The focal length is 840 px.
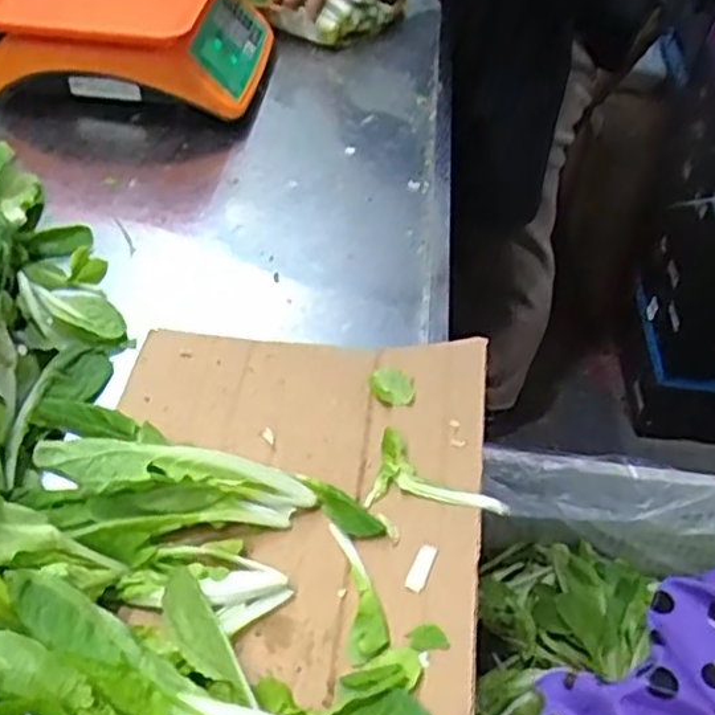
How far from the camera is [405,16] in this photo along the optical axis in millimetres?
1113

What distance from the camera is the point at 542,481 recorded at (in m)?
1.064

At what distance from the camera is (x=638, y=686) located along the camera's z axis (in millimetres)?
334

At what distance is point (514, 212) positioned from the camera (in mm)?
1209

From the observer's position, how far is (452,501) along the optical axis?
56.5 cm

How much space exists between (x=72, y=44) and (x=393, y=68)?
1.279 ft

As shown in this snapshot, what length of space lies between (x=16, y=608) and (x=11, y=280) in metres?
0.369

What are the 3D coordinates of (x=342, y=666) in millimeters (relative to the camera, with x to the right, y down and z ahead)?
(-9, 186, 502)

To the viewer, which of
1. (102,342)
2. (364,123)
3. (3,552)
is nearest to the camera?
(3,552)

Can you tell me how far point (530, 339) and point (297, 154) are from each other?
692mm

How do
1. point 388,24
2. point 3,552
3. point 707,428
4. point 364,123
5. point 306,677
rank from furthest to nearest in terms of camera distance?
point 707,428, point 388,24, point 364,123, point 306,677, point 3,552

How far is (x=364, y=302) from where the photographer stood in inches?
29.85

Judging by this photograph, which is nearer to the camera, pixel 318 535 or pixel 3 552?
pixel 3 552

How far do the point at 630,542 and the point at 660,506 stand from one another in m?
0.077

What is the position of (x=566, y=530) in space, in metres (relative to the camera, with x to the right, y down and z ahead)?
(0.278, 0.230, 1.104)

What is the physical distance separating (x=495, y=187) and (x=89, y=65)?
1.804 ft

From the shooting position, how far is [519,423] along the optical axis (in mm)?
1602

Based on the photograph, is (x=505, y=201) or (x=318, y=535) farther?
(x=505, y=201)

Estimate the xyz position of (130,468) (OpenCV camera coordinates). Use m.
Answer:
(-0.144, 0.070, 0.536)

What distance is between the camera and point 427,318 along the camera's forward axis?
2.373 ft

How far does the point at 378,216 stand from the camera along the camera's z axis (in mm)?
826

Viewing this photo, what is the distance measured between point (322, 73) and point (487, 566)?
0.703 m

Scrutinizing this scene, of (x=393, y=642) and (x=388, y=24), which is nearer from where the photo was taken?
(x=393, y=642)
